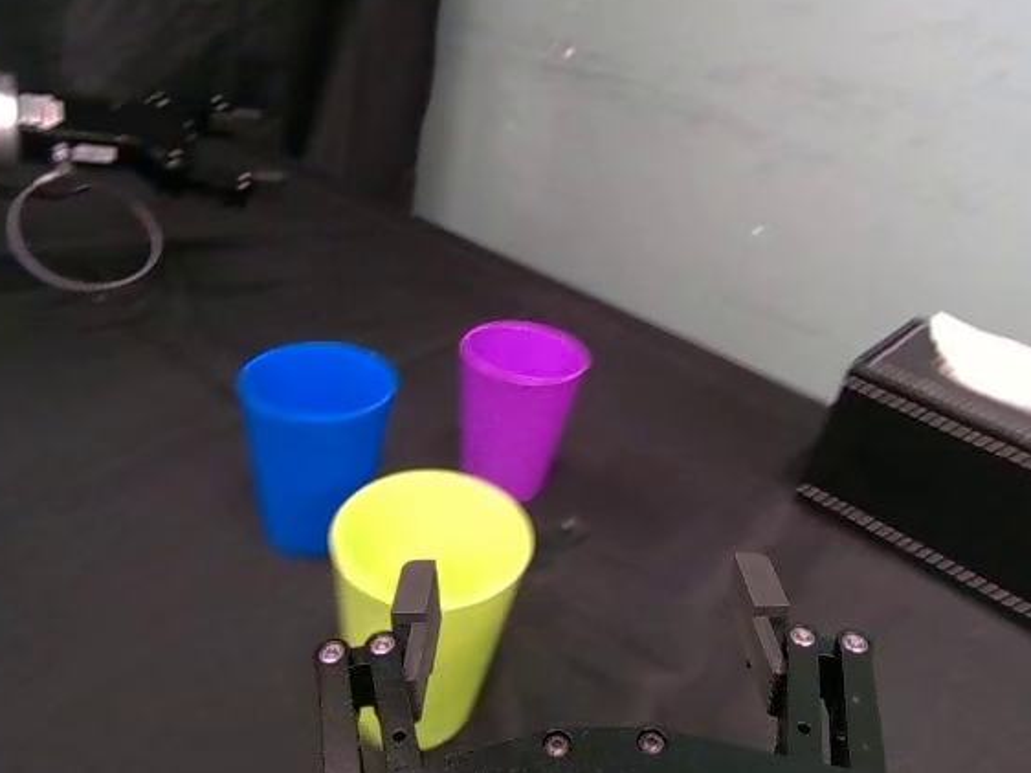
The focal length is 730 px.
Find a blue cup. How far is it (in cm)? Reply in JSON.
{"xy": [320, 441], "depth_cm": 28.5}
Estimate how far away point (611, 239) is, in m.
0.95
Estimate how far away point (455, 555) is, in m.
0.27
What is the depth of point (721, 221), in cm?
84.6
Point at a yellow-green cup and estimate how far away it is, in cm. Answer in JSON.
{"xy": [468, 540], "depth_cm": 26.6}
